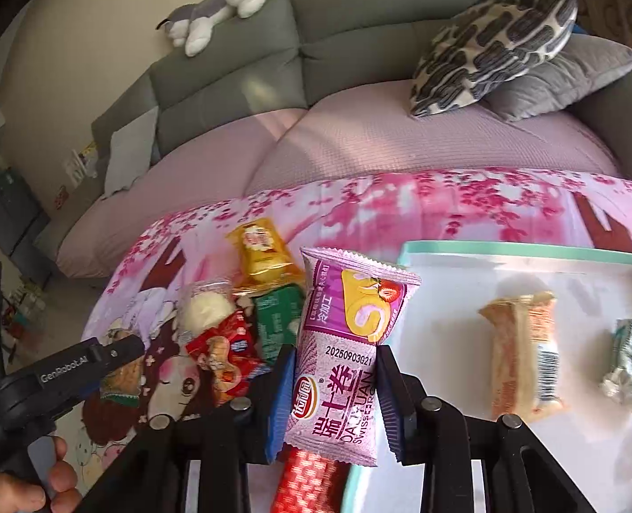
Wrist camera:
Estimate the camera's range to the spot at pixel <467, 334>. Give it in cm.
About 18.3 centimeters
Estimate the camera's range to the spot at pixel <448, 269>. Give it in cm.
About 22.6 centimeters
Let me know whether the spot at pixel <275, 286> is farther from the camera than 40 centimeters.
No
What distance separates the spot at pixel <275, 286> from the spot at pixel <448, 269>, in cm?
About 16.3 centimeters
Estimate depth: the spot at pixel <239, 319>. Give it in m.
About 0.229 meters
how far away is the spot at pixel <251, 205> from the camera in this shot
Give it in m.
About 0.419 meters
